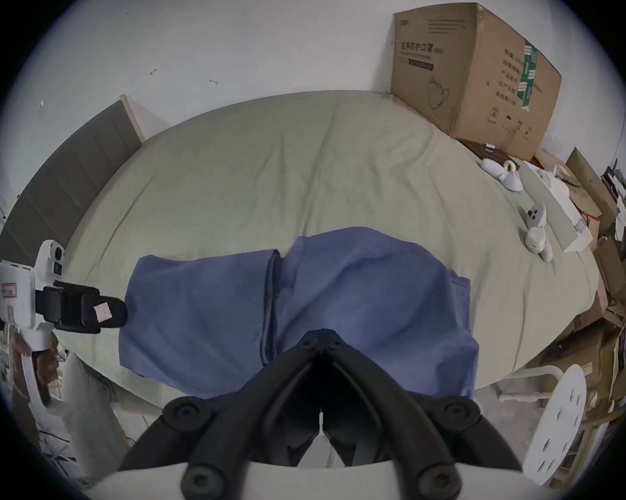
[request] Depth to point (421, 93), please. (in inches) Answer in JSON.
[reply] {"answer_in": 20.7}
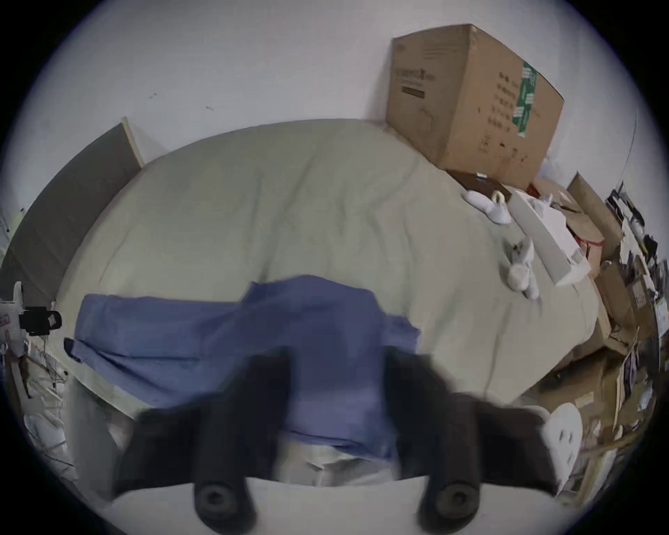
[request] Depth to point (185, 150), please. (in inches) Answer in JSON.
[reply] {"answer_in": 27.3}
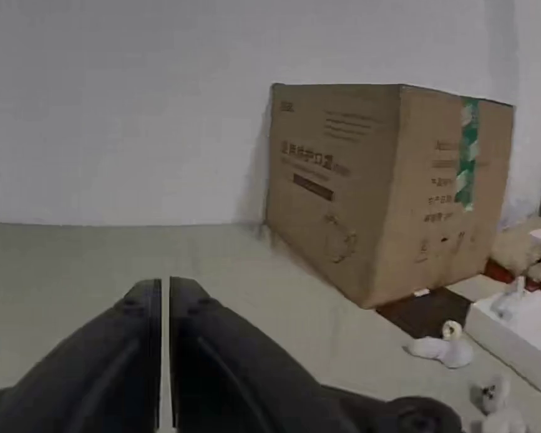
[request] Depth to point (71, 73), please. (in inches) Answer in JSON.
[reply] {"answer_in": 33.9}
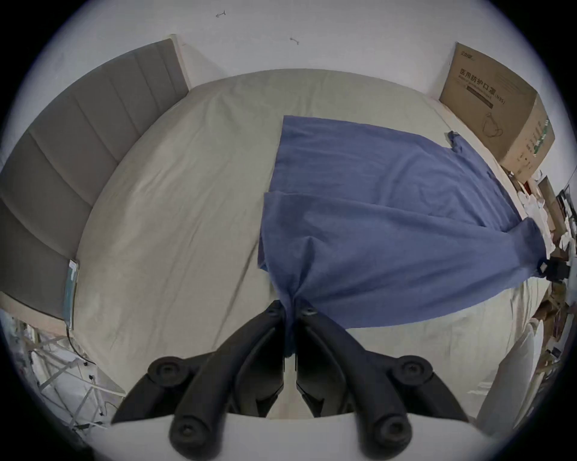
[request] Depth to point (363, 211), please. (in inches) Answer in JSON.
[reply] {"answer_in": 7.7}
